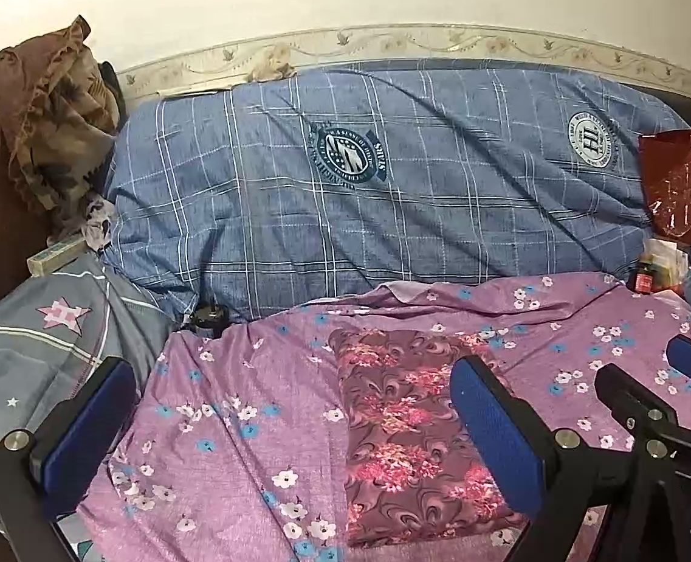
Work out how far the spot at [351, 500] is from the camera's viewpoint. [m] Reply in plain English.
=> The spot at [351, 500] lies at roughly 0.308 m from the camera.
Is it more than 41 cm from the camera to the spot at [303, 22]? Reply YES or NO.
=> YES
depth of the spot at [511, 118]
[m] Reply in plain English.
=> The estimated depth of the spot at [511, 118] from the camera is 0.639 m.
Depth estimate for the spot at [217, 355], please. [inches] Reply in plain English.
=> The spot at [217, 355] appears at a camera distance of 21.8 in.
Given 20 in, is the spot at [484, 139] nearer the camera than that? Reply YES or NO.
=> NO
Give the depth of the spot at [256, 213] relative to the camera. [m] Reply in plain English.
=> The spot at [256, 213] appears at a camera distance of 0.654 m.
